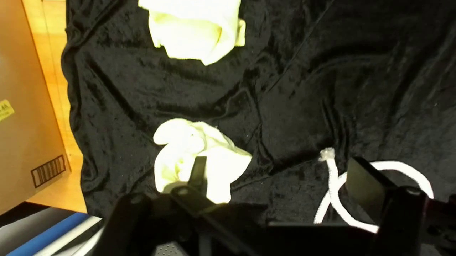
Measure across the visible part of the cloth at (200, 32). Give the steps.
Physical size ~ 15.6 cm
Edge pixels: (150, 32), (244, 32)
Size in the image = 244 - 150 = 94 px
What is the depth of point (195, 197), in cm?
11.1
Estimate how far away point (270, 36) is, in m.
0.407
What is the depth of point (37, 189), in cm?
49.7
